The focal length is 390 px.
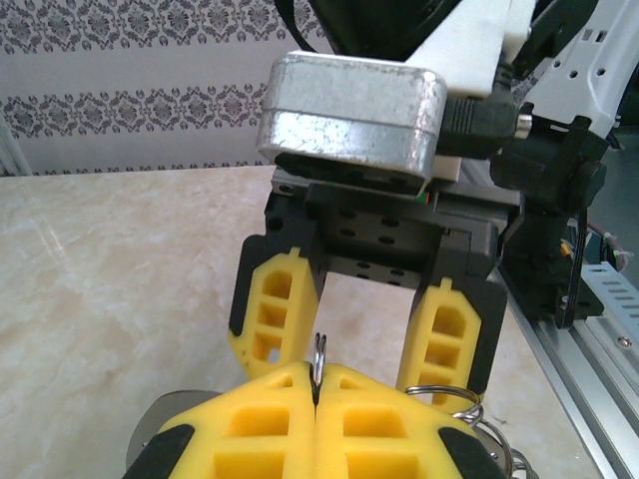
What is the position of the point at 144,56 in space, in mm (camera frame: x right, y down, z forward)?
(-261, -289, 603)

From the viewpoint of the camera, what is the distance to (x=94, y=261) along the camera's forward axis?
1.486ft

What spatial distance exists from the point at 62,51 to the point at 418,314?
704 mm

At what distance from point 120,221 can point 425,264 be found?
471mm

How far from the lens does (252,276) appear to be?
14.6 cm

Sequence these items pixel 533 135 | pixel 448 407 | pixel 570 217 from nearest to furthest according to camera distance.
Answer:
pixel 448 407 < pixel 533 135 < pixel 570 217

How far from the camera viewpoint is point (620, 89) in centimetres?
30.5

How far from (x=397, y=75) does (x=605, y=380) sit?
338 millimetres

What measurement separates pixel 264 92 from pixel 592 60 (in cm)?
45.7

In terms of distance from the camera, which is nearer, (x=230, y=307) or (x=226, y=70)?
(x=230, y=307)

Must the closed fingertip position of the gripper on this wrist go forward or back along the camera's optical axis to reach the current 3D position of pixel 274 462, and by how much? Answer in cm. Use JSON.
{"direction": "back", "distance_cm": 3.5}

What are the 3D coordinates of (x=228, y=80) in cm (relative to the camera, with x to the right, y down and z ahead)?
(-13.5, -25.9, 62.4)

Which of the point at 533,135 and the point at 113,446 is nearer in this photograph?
the point at 113,446

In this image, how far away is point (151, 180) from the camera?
1.995 ft

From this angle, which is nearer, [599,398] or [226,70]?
[599,398]

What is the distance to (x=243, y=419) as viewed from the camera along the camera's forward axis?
73mm

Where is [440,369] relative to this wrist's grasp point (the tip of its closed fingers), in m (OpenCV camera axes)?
(0.042, 0.008, 0.037)

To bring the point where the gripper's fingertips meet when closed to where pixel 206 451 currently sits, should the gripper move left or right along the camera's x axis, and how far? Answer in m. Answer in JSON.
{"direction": "left", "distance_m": 0.017}

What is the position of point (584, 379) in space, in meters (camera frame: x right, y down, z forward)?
(0.215, 0.108, 0.307)

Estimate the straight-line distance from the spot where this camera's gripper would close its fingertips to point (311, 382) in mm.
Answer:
14

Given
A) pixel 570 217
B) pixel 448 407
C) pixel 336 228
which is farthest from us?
pixel 570 217

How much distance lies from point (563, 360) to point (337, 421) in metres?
0.332

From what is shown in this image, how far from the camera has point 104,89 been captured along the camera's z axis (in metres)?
0.633

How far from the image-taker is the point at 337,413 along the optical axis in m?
0.069

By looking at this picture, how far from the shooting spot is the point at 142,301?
398mm

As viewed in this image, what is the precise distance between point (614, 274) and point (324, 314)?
0.299 meters

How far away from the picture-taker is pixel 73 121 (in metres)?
0.664
